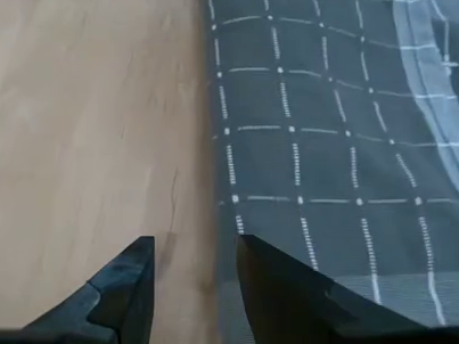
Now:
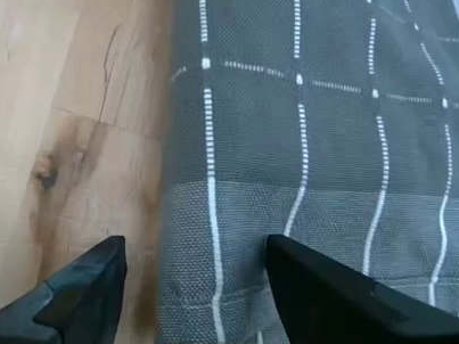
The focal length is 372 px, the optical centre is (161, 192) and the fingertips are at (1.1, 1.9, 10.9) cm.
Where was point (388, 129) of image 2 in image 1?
[372, 227]
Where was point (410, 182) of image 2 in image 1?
[396, 265]
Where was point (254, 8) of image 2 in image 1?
[264, 158]
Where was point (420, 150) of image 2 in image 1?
[400, 240]
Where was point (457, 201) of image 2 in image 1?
[443, 274]
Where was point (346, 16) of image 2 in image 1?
[332, 149]
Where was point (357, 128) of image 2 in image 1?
[346, 229]
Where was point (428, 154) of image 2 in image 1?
[408, 242]
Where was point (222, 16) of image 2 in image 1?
[244, 163]
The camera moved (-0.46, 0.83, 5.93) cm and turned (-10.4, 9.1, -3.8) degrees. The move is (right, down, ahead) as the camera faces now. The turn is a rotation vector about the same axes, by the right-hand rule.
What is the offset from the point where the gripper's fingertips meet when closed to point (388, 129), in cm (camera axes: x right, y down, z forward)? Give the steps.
Same point in image 1: (372, 227)
Lens distortion: small
With the camera's turn undone = (372, 227) rotated by (10.4, -9.1, 3.8) degrees = (299, 170)
Disparity in x = 299 - 388 = -89 px
Pixels from centre = 299 - 161 = 138 px
Depth = (focal length * move right - pixels from centre * move ahead) / disparity = (372 * (-0.46) - 138 * 5.93) / (-89) = (-171.12 - 818.34) / (-89) = -989.46 / (-89) = 11.1 cm
Right of the camera = (x - centre x) * depth / focal length = (388 - 161) * 11.1 / 372 = 6.8 cm
Down from the camera = (y - centre y) * depth / focal length = (129 - 192) * 11.1 / 372 = -1.9 cm
Offset = (right, down, depth) - fingertips = (6.8, -1.9, 11.1) - (1.1, 1.9, 10.9) = (5.7, -3.8, 0.2) cm
If I closed now, would that point be between the fingertips? no
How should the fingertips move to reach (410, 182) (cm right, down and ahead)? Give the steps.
Same point in image 1: (396, 265)
Lens distortion: small
With the camera's turn undone = (396, 265) rotated by (10.4, -9.1, 3.8) degrees = (314, 205)
Disparity in x = 314 - 410 = -96 px
Pixels from centre = 314 - 161 = 153 px
Depth = (focal length * move right - pixels from centre * move ahead) / disparity = (372 * (-0.46) - 153 * 5.93) / (-96) = (-171.12 - 907.29) / (-96) = -1078.41 / (-96) = 11.2 cm
Right of the camera = (x - centre x) * depth / focal length = (410 - 161) * 11.2 / 372 = 7.5 cm
Down from the camera = (y - centre y) * depth / focal length = (182 - 192) * 11.2 / 372 = -0.3 cm
Offset = (right, down, depth) - fingertips = (7.5, -0.3, 11.2) - (1.1, 1.9, 10.9) = (6.4, -2.2, 0.3) cm
If I closed now, would that point be between the fingertips? no
